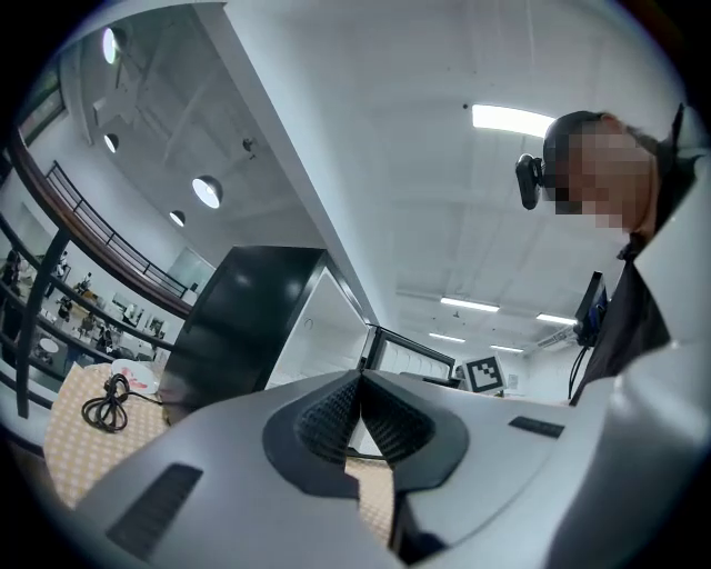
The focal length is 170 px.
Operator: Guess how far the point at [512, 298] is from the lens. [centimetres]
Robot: About 345 cm
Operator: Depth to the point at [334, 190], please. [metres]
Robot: About 1.52 m
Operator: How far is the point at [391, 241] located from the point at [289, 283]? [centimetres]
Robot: About 343 cm
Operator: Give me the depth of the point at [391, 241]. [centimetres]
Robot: About 346 cm
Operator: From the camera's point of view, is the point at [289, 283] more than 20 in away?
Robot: No
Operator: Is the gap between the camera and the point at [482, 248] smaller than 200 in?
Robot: Yes
